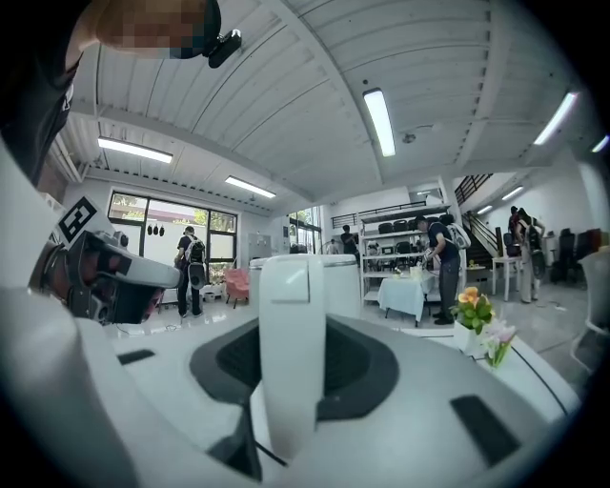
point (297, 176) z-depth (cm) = 305
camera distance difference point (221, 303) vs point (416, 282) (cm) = 171
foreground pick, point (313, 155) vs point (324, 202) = point (313, 155)
